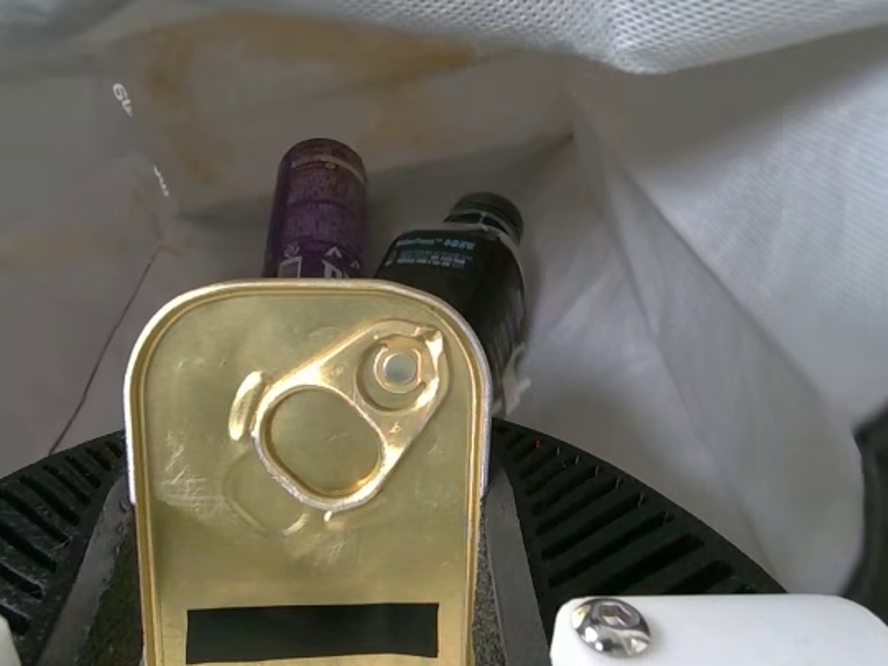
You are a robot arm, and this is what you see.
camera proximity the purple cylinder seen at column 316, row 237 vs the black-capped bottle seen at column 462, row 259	black-capped bottle
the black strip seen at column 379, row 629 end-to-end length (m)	0.04
